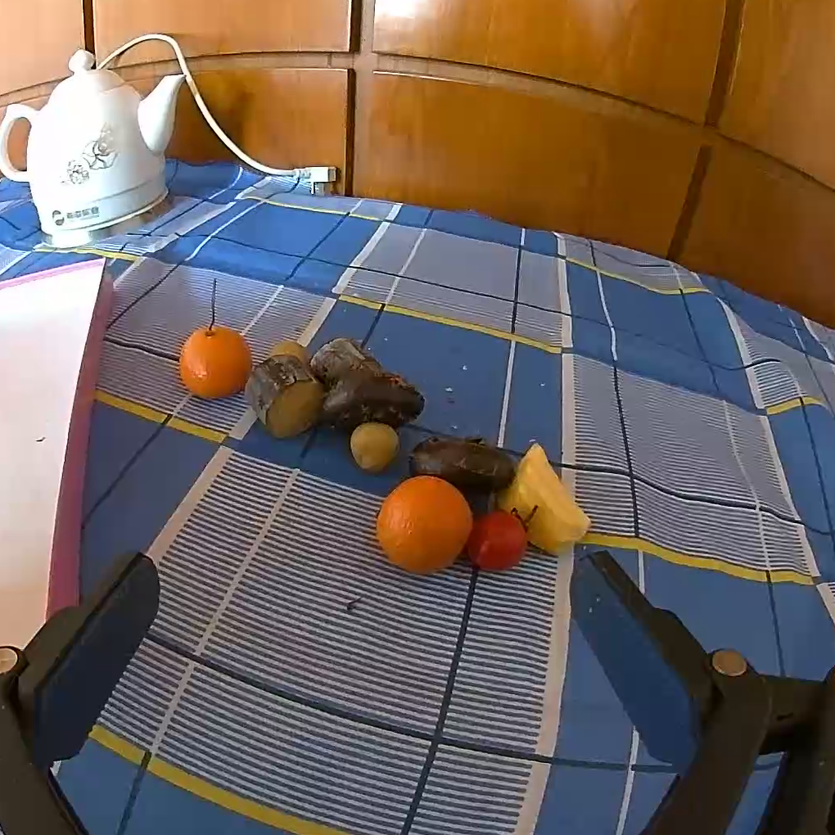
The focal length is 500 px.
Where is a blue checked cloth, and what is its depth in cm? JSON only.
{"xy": [326, 721], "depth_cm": 15.4}
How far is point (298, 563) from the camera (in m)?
0.20
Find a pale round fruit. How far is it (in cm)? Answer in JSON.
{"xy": [372, 440], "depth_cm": 23.8}
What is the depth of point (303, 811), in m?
0.13
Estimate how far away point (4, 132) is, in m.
0.39
